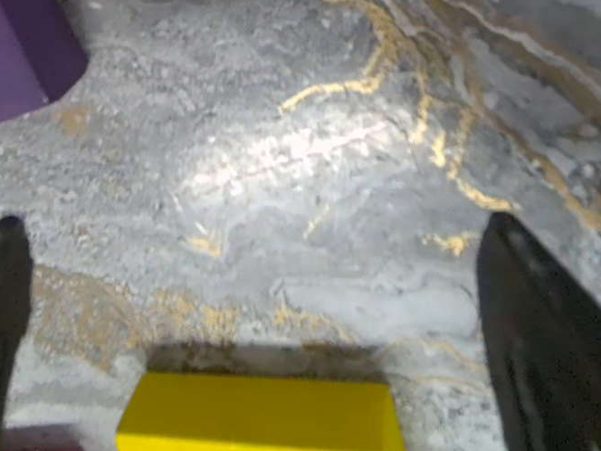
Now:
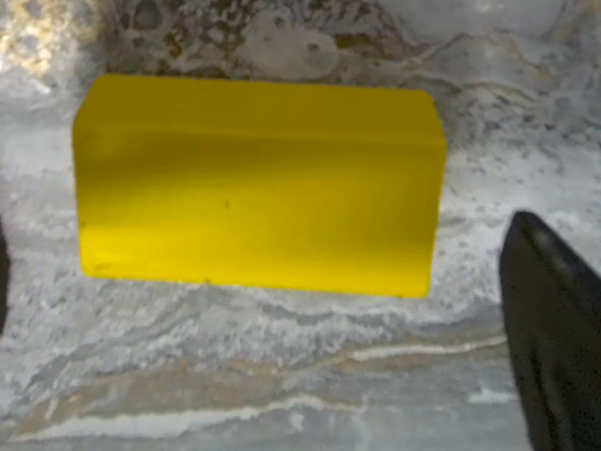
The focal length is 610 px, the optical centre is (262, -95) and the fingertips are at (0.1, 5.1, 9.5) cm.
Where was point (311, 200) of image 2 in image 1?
out of view
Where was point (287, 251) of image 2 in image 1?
out of view
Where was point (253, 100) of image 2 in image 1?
[244, 403]
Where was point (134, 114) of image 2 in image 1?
[155, 423]
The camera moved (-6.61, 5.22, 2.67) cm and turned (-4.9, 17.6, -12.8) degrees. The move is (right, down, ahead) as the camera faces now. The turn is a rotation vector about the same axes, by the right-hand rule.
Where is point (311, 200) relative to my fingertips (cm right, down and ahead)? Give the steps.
Match in image 1: out of view, so can't triangulate
Depth by eye ~ 10.1 cm
Right of the camera ~ 0.8 cm
Down from the camera ~ 4.6 cm
Offset = (right, down, depth) - fingertips = (0.8, 4.6, 10.1) - (0.1, 5.1, 9.5) = (0.7, -0.5, 0.6) cm
If I closed now, would that point be between the fingertips? maybe
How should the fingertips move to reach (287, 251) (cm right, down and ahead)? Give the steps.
Match in image 1: out of view, so can't triangulate
Depth by eye ~ 10.3 cm
Right of the camera ~ 0.4 cm
Down from the camera ~ 5.5 cm
Offset = (right, down, depth) - fingertips = (0.4, 5.5, 10.3) - (0.1, 5.1, 9.5) = (0.3, 0.4, 0.8) cm
If I closed now, would that point be between the fingertips? maybe
